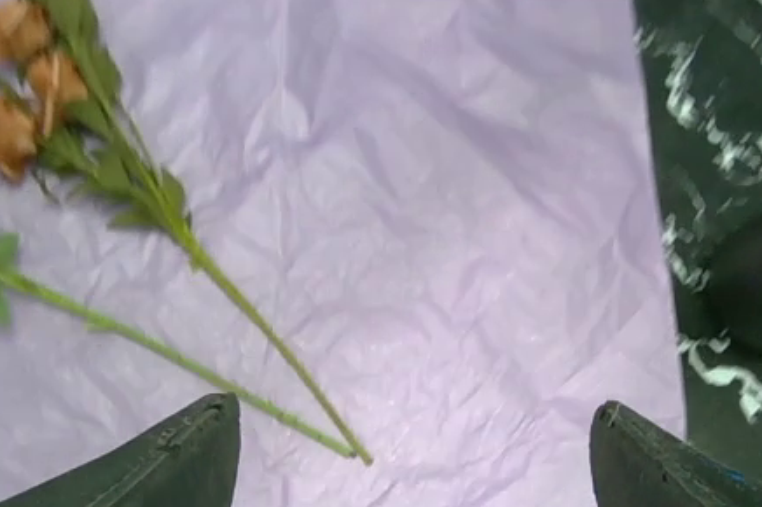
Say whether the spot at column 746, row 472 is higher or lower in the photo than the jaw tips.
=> lower
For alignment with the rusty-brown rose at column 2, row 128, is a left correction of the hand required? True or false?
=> true
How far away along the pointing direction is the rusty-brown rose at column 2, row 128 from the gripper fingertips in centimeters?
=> 31.5 cm
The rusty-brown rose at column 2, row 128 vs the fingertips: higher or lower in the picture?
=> higher
